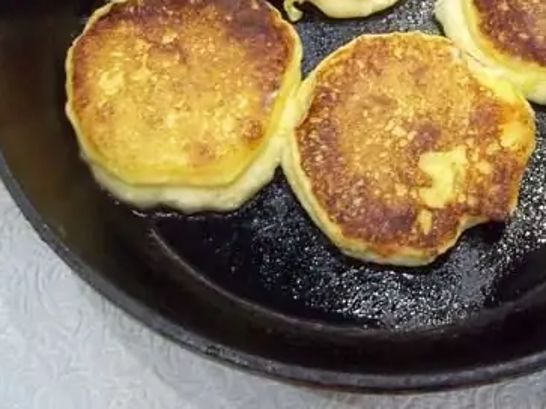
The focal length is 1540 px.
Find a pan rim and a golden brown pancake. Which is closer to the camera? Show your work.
Pan rim: pixel (312, 372), depth ≈ 45.7 cm
Golden brown pancake: pixel (406, 146), depth ≈ 53.3 cm
Depths: 45.7 < 53.3
Closer: pan rim
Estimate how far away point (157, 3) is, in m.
0.553
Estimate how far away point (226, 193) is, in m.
0.534
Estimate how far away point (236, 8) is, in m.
0.552
